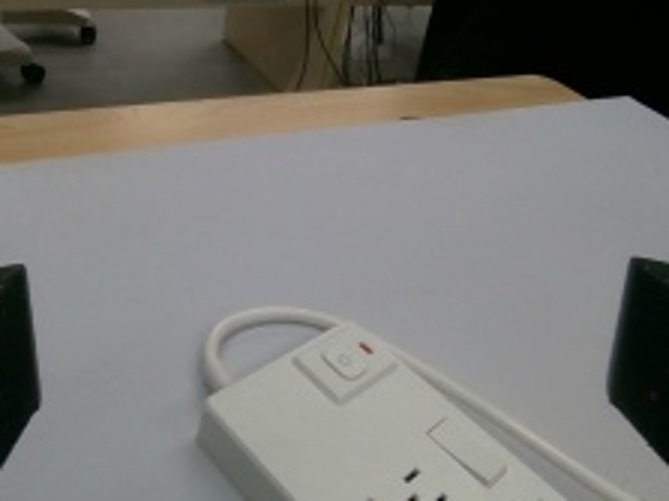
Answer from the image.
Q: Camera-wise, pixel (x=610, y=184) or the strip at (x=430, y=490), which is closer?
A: the strip at (x=430, y=490)
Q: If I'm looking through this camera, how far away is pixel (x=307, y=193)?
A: 418 mm
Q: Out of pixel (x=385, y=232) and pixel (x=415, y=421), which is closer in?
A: pixel (x=415, y=421)
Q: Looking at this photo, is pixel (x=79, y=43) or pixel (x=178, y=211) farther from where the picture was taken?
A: pixel (x=79, y=43)
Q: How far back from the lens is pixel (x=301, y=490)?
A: 223 mm
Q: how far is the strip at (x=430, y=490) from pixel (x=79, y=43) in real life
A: 2046 mm
